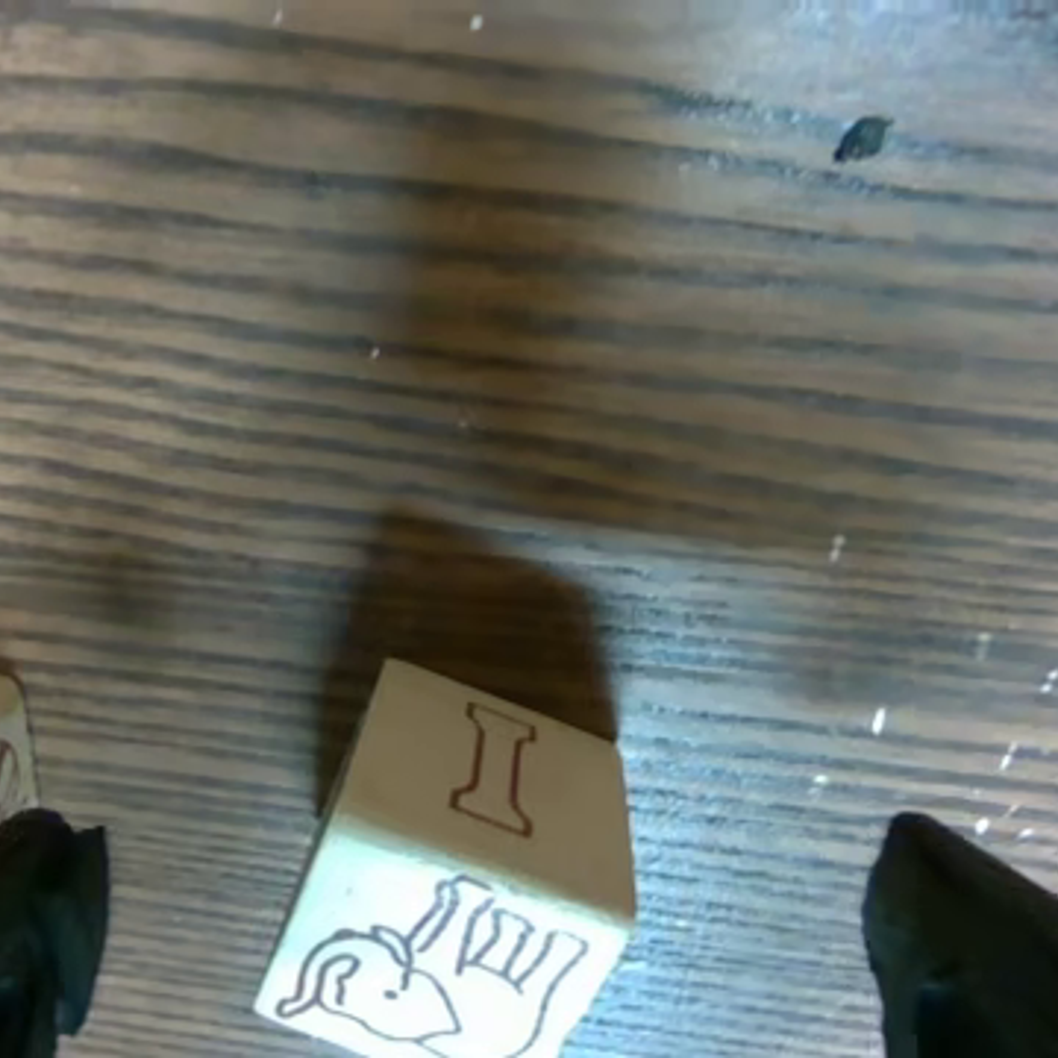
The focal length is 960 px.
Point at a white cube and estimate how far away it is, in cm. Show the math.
Location: (462, 915)
Opposite edges: (321, 835), (620, 949)
Span in pixels = √((620 - 321)² + (949 - 835)²) = 320 px
Physical span ≈ 3.0 cm
Depth = focal length · physical span / span in pixels = 960 · 3.0 / 320 = 9.0 cm
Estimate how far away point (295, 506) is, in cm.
10.9
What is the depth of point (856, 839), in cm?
11.7
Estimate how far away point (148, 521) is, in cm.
11.2
